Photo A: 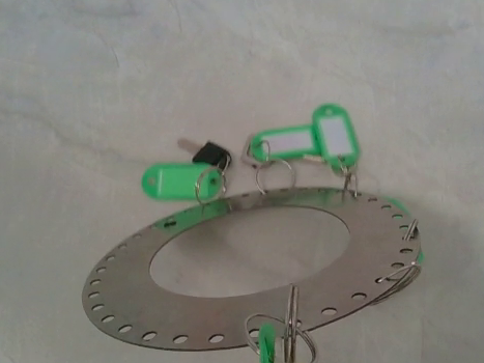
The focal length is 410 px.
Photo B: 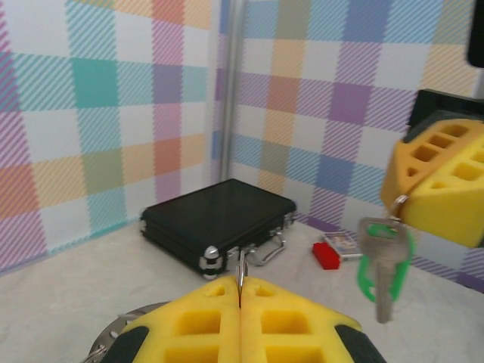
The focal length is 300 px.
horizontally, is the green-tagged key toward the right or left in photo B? right
